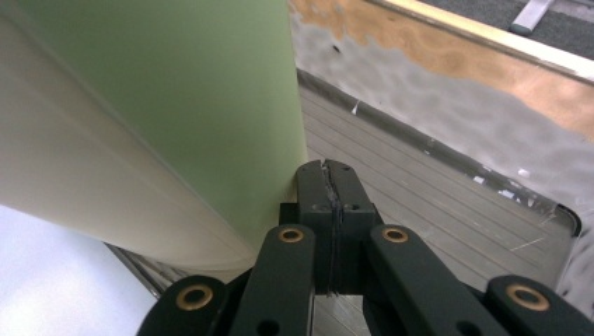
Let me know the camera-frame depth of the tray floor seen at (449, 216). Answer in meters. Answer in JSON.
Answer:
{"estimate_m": 0.17}
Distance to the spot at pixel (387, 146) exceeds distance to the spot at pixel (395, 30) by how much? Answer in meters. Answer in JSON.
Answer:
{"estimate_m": 0.04}
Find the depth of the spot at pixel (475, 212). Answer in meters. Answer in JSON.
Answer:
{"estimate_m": 0.17}
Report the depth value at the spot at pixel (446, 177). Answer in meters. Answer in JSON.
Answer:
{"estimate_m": 0.18}
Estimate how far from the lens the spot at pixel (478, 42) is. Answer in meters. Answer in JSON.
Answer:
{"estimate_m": 0.13}
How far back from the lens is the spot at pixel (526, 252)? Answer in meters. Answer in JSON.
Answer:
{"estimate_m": 0.16}
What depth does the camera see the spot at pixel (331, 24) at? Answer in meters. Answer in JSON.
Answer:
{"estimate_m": 0.17}
